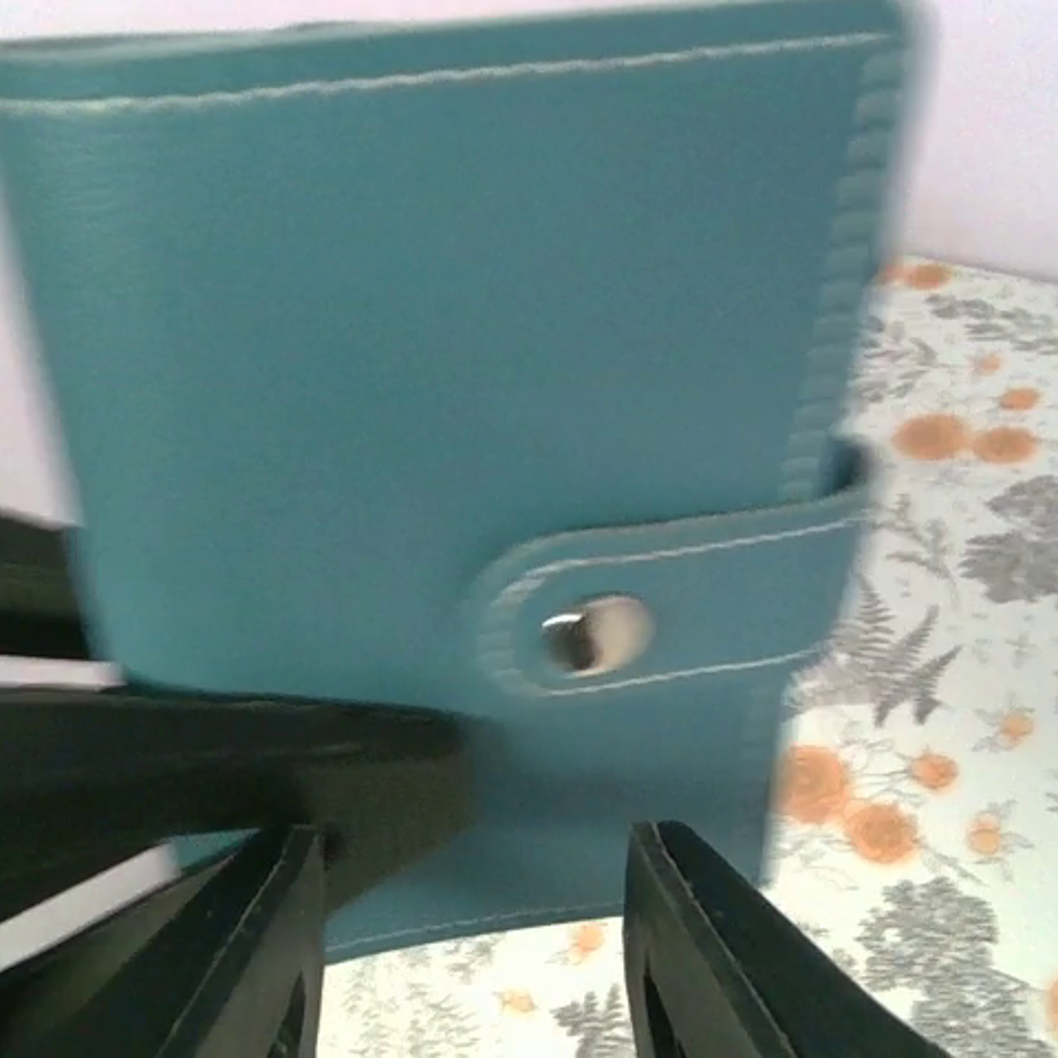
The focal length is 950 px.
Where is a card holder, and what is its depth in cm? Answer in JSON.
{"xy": [446, 270], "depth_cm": 7.2}
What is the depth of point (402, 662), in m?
0.092
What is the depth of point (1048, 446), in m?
0.531
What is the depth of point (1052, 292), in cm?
60.5
